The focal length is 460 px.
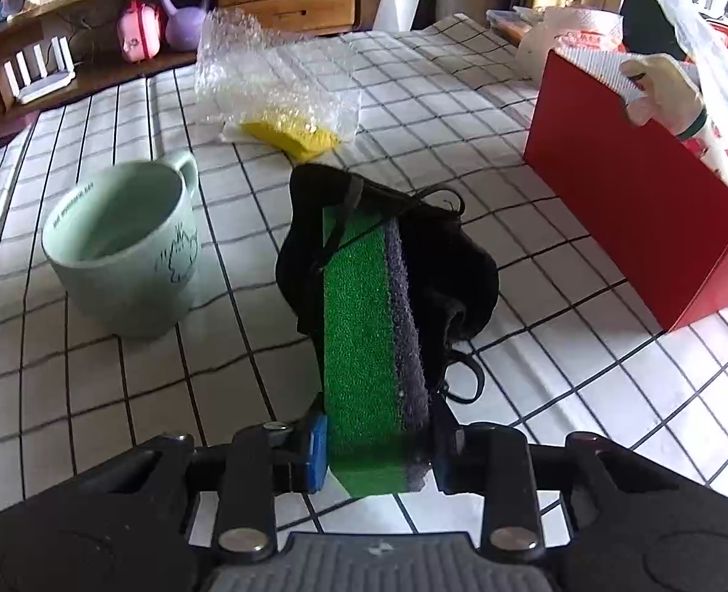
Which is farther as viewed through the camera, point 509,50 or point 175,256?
point 509,50

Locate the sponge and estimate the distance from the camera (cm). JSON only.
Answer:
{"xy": [369, 352], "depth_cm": 15.1}

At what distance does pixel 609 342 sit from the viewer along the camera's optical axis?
0.26 m

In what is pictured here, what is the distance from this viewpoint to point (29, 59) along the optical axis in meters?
1.22

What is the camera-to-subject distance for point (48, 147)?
400mm

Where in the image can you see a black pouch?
[446,265]

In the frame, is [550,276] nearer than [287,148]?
Yes

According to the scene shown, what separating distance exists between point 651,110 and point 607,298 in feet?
0.42

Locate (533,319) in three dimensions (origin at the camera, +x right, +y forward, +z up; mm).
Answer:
(103, 268, -14)

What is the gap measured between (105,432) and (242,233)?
0.533ft

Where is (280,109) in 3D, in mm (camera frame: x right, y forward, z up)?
(-75, 384, 166)

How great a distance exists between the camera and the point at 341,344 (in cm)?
15.4

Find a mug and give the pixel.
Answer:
[128,247]

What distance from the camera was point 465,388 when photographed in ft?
0.78

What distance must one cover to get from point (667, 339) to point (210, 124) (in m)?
0.43

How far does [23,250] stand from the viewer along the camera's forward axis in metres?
0.30

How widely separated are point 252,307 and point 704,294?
11.12 inches

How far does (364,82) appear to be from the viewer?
1.556 feet

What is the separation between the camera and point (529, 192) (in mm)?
349

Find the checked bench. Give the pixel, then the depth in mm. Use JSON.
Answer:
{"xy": [76, 407], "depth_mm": 222}

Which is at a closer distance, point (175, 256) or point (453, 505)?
point (453, 505)
